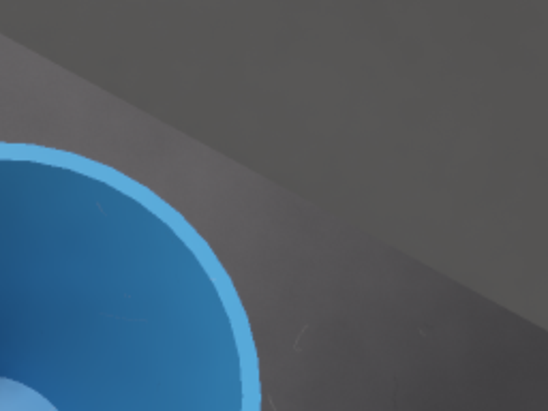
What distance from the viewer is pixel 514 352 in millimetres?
292

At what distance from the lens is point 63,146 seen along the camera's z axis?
10.71 inches

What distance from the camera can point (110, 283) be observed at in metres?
0.18

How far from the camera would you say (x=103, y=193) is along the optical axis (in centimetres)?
16.2

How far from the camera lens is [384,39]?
1.062ft
